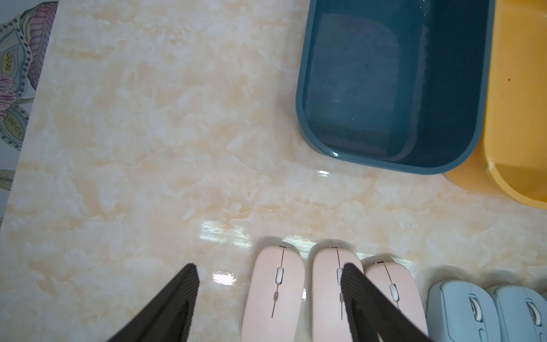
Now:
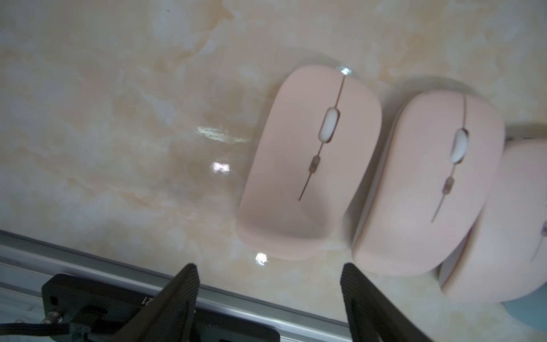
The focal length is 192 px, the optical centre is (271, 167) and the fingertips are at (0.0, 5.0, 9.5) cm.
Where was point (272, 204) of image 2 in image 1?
[259, 322]
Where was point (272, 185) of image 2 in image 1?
[258, 310]
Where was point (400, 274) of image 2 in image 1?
out of view
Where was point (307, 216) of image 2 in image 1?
[278, 326]
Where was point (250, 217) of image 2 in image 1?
[248, 332]
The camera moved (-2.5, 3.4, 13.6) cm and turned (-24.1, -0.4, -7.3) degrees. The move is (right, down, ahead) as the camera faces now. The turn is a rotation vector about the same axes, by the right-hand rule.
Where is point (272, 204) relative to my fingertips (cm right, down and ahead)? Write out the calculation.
Same point in image 1: (259, 322)
Lens distortion: small
Without the rotation = (259, 322) rotated by (24.1, 0.4, 7.3) degrees = (251, 216)
Parallax in x = 251 - 272 = -21 px
Pixels from centre = 251 - 271 = -20 px
Depth = (focal length * move right - pixels from centre * move ahead) / parallax = (192 * (-2.5) - (-20) * 13.6) / (-21) = (-480 - (-272)) / (-21) = -208 / (-21) = 9.9 cm
Right of the camera = (x - centre x) * depth / focal length = (272 - 271) * 9.9 / 192 = 0.1 cm
Down from the camera = (y - centre y) * depth / focal length = (204 - 167) * 9.9 / 192 = 1.9 cm
From the fingertips = (right, down, depth) - fingertips = (0.1, 1.9, 9.9) - (0.0, 5.0, 9.5) = (0.1, -3.1, 0.4) cm
Would the fingertips close on that exact spot? no
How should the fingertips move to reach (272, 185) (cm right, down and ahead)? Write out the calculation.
Same point in image 1: (258, 310)
Lens distortion: small, but non-square pixels can throw off triangulation
Depth ≈ 10.0 cm
Right of the camera = (x - centre x) * depth / focal length = (272 - 271) * 10.0 / 192 = 0.1 cm
Down from the camera = (y - centre y) * depth / focal length = (185 - 167) * 10.0 / 192 = 0.9 cm
From the fingertips = (right, down, depth) - fingertips = (0.1, 0.9, 10.0) - (0.0, 5.0, 9.5) = (0.1, -4.1, 0.5) cm
Would the fingertips close on that exact spot? no
